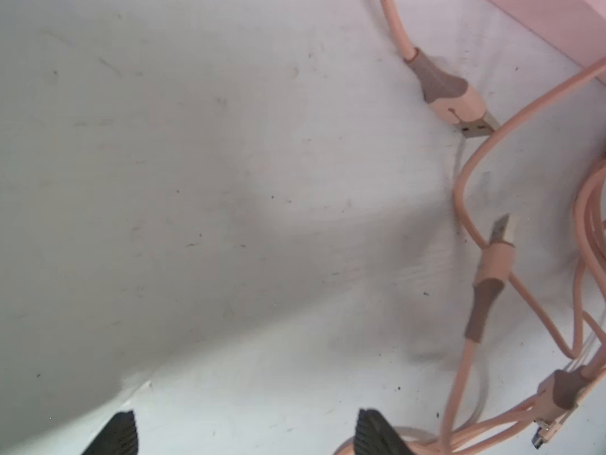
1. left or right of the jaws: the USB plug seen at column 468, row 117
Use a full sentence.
The USB plug seen at column 468, row 117 is positioned to the gripper's right.
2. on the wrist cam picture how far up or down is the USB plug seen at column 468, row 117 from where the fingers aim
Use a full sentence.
The vertical component of the USB plug seen at column 468, row 117's offset from the gripper axis, in the wrist image, is 2.2 in up.
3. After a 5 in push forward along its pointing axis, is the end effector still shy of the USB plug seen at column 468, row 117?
No.
